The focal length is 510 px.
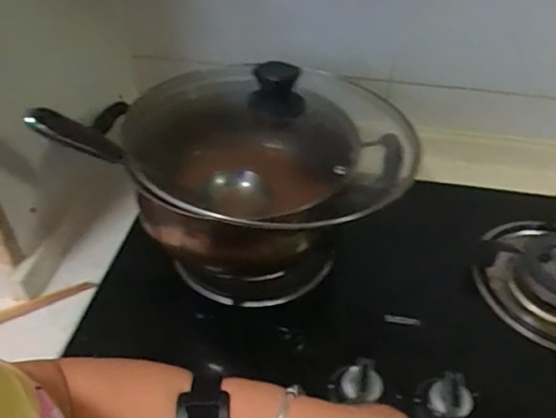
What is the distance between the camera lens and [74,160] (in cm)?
59.9

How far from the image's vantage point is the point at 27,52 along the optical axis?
44.8 centimetres

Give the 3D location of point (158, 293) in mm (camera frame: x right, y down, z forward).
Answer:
(-146, 103, 626)

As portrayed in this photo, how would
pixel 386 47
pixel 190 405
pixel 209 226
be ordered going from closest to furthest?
pixel 190 405
pixel 209 226
pixel 386 47

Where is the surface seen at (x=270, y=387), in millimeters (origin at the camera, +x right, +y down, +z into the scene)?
(-5, 131, 377)

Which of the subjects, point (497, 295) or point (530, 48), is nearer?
point (497, 295)

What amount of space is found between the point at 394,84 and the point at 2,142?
1.786ft

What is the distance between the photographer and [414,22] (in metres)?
0.644

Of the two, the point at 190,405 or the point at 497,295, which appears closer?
the point at 190,405

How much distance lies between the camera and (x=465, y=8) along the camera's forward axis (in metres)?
0.647

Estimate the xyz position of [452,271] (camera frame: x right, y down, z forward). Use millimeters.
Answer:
(236, 84, 698)

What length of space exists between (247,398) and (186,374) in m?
0.050

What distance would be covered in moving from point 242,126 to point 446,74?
1.051 ft

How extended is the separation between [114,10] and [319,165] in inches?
13.45

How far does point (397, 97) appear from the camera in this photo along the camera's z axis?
80.6 centimetres

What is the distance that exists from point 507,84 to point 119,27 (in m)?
0.583

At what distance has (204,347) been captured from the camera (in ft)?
2.188

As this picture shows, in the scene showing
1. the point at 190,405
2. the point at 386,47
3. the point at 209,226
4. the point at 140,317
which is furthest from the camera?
the point at 386,47

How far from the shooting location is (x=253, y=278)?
648mm

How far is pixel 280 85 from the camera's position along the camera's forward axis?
1.816 feet

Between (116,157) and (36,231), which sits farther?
(36,231)

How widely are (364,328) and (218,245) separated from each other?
28.4 centimetres

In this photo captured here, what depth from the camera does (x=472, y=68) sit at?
2.471 feet
